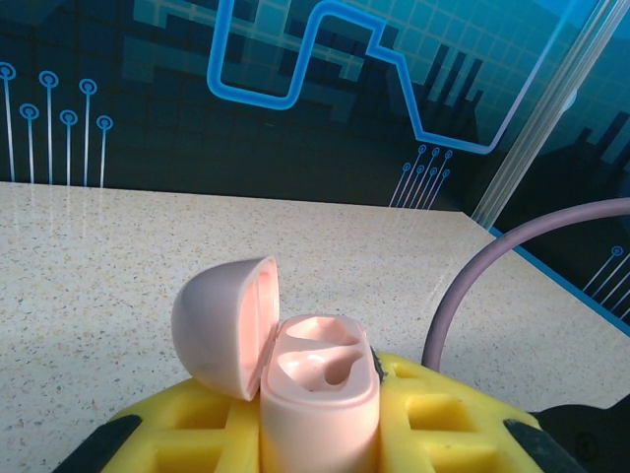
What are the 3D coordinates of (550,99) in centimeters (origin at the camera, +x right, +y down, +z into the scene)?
(47.2, -27.4, 76.0)

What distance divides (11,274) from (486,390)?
469 millimetres

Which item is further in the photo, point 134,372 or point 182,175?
point 182,175

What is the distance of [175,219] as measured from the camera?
486 mm

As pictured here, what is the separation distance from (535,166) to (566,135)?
79mm

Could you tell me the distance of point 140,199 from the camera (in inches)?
19.65

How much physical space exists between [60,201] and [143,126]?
0.433 feet

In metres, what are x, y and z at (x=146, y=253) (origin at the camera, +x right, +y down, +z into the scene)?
(-0.182, 0.019, 0.413)

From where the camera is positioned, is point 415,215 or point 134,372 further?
point 415,215

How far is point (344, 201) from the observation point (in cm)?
69.9

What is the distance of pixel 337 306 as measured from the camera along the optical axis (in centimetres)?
43.9

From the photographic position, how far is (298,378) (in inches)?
2.81

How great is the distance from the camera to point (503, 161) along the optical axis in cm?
83.6

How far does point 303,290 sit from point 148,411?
0.384 meters

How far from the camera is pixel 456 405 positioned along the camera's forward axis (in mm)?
66

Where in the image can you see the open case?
[317,389]

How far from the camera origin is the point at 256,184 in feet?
1.973

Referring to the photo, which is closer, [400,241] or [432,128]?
[400,241]
